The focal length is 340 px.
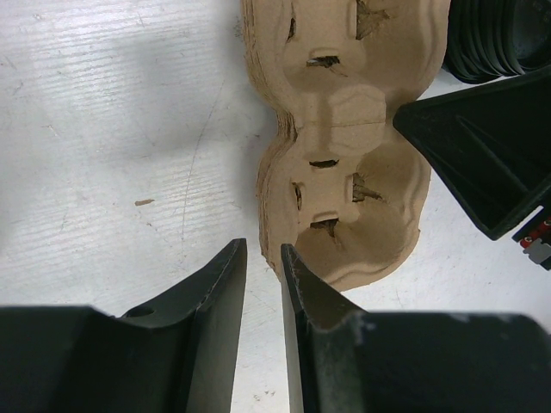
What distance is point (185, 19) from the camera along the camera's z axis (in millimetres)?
199

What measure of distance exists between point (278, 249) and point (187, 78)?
120 millimetres

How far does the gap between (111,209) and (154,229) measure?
3.1 cm

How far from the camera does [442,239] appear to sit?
1.119 ft

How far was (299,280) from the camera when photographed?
98 millimetres

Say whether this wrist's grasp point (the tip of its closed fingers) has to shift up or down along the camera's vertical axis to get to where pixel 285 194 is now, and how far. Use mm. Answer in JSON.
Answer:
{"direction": "up", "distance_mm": 26}

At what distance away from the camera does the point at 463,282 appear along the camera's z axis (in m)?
0.378

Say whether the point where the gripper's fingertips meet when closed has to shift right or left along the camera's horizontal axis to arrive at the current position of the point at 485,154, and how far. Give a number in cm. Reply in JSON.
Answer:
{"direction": "right", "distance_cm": 9.5}

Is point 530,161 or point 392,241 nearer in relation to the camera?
point 530,161

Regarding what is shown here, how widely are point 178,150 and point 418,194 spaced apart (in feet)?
0.514

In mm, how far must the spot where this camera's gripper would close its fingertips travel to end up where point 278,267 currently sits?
57

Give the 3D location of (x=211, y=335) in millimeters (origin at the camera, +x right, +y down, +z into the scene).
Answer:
(-14, 28, 76)

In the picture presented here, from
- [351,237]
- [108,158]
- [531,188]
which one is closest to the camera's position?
[531,188]

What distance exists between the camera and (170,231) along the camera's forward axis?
0.799 feet

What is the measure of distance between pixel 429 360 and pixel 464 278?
40.4cm

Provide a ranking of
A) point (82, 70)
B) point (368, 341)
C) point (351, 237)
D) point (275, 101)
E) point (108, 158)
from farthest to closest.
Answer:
point (351, 237) > point (108, 158) > point (82, 70) > point (275, 101) > point (368, 341)

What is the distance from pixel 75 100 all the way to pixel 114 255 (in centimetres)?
10.5

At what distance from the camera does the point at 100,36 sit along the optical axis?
188 mm

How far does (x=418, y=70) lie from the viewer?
18.2 cm

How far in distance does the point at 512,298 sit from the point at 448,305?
11.0 centimetres

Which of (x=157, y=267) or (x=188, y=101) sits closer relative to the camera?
(x=188, y=101)

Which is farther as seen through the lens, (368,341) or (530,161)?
(530,161)

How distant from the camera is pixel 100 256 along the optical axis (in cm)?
23.3

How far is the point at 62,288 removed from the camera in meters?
0.233

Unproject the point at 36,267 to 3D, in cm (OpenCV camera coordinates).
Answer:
(-15.7, 3.8, 22.2)

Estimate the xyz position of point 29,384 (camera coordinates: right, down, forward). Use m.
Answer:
(-0.022, 0.015, 0.030)

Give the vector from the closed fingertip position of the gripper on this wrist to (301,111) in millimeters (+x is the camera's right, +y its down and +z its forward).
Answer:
(19, -66, 17)
